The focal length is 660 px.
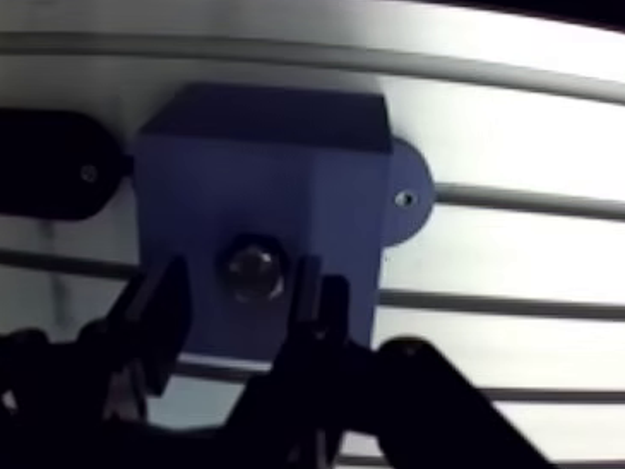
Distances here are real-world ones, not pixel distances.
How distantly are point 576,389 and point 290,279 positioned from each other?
18.0cm

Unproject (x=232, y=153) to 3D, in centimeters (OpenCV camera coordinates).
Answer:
(-2.3, -2.3, 18.3)

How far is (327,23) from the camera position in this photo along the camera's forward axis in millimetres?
232

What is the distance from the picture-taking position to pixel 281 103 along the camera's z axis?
0.221 meters

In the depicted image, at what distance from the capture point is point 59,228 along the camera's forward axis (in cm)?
27.7

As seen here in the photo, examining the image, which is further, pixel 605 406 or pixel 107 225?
pixel 605 406

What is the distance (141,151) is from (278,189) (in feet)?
0.135

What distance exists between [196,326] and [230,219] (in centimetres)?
3.9

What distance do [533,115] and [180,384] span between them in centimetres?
20.2

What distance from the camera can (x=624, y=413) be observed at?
302 millimetres

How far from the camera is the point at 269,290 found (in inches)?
7.57

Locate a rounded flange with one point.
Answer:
(404, 199)

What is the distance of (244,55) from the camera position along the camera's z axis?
0.244 m

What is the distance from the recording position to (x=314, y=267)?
169mm

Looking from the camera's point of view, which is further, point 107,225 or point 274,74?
point 107,225

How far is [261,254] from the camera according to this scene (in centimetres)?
18.8

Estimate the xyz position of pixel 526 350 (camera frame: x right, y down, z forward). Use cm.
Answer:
(9.7, 5.4, 28.7)

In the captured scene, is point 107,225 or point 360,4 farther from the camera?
point 107,225
